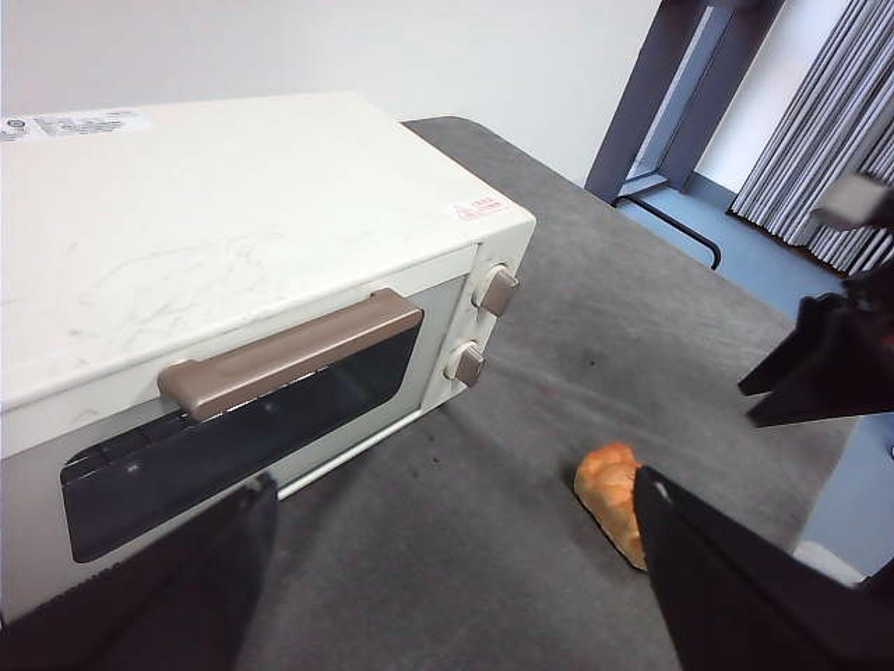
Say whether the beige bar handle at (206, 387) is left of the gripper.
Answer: yes
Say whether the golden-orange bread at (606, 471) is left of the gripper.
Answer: no
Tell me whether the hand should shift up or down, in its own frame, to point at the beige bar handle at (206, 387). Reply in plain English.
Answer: For pointing at the beige bar handle at (206, 387), the required vertical shift in the tool frame is down.
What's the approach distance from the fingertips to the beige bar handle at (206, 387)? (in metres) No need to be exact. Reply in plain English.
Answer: Moving straight along its axis, the tool tip reaches the level of the beige bar handle at (206, 387) after 0.13 metres.
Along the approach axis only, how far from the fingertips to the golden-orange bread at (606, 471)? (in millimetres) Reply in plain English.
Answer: Depth-wise, along the approach, the golden-orange bread at (606, 471) lies in front of the fingers by 341 millimetres.
